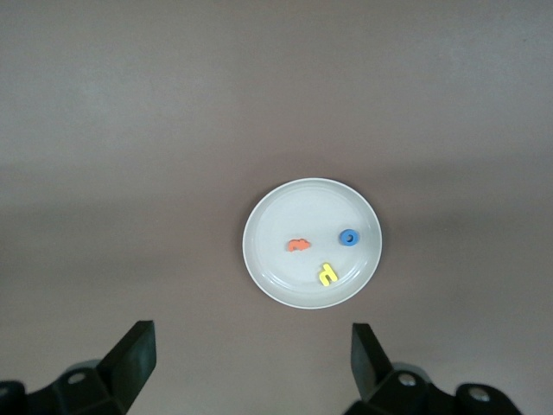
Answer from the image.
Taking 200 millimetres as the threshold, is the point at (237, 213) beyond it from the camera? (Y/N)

Y.

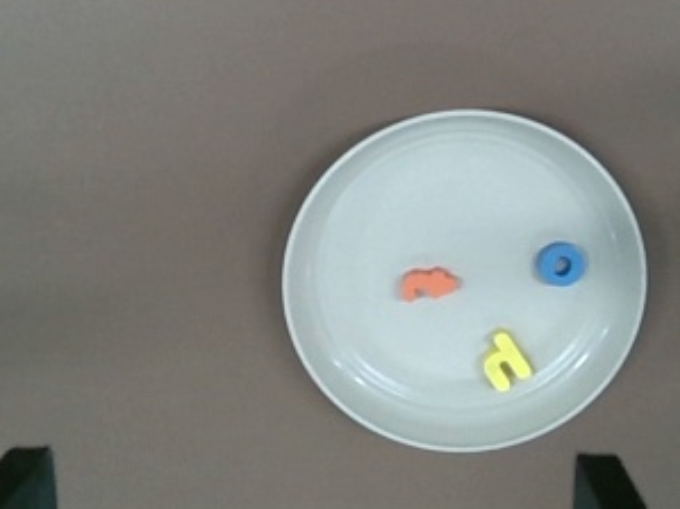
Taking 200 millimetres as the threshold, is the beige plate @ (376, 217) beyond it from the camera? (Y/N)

Y.

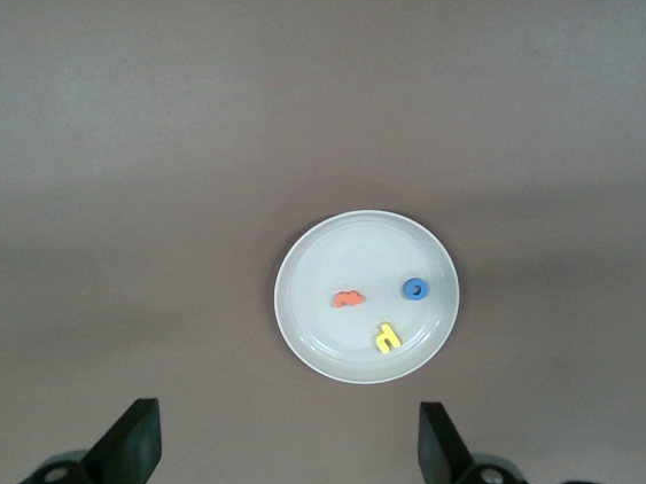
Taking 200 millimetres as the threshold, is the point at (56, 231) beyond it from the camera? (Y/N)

Y.

